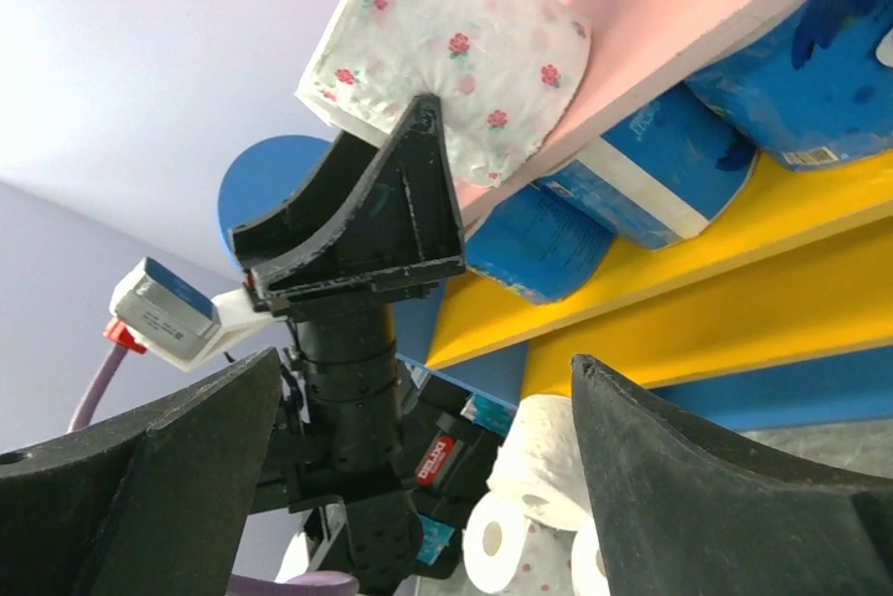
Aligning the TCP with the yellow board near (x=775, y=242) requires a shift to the right.
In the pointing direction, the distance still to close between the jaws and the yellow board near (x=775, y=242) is 12.9cm.
